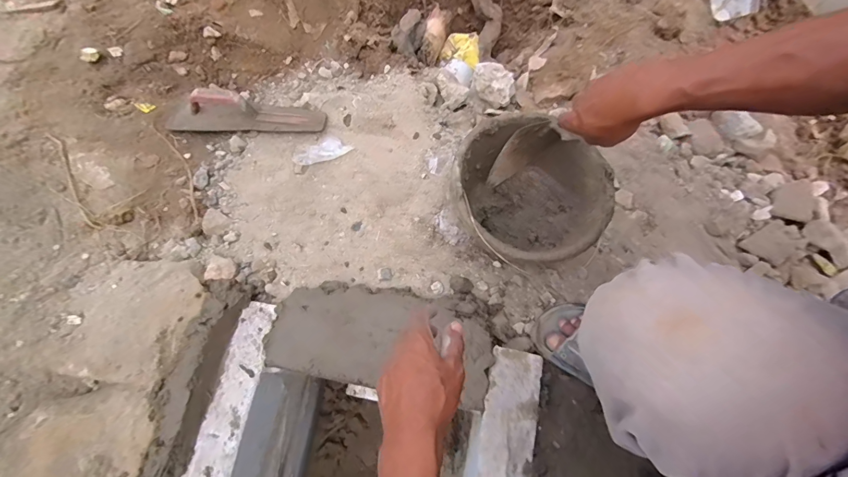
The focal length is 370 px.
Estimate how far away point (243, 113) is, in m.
0.696
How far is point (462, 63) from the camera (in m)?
0.934
